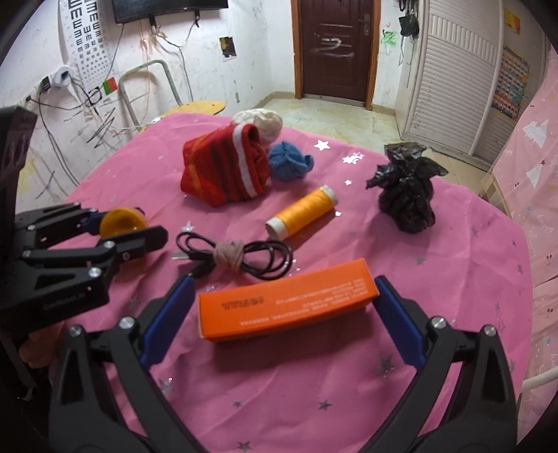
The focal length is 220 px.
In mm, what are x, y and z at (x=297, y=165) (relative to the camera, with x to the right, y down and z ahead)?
(12, -44, 168)

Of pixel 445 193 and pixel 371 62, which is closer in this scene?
pixel 445 193

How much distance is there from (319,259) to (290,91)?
262.7 cm

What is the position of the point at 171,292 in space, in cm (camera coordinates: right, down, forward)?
(-5.1, 3.3, 8.6)

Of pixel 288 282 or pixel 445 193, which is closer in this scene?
pixel 288 282

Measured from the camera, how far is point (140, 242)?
0.12 meters

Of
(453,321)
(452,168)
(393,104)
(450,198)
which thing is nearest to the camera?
(453,321)

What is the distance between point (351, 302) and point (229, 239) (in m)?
0.09

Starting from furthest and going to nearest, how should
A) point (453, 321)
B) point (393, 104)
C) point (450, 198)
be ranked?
point (393, 104) > point (450, 198) > point (453, 321)

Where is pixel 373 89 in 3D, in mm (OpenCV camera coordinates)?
(985, -1420, 1866)

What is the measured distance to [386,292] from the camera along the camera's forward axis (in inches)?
3.53

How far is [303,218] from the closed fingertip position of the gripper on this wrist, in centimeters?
4.3

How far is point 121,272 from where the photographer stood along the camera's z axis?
0.13m

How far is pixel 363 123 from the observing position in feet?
5.99

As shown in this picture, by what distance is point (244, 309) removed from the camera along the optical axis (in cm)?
9.6

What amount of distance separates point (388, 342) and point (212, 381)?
0.10 meters

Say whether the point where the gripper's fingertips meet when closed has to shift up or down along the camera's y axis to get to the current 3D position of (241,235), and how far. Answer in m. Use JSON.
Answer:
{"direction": "up", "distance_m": 0.025}

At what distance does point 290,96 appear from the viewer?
2.29m

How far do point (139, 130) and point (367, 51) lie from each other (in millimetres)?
2206

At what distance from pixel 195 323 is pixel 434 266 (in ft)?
0.54

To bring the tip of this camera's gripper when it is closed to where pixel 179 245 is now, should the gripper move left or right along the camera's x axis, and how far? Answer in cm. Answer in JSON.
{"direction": "left", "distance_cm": 6.7}

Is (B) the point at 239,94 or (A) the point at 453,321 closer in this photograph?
(A) the point at 453,321

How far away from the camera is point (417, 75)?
1139 mm

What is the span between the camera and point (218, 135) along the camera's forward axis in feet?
0.53

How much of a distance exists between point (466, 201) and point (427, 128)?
1.86 metres

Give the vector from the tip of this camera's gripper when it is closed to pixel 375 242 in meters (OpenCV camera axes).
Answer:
(0.065, -0.021, 0.014)

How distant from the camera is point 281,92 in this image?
2.28m
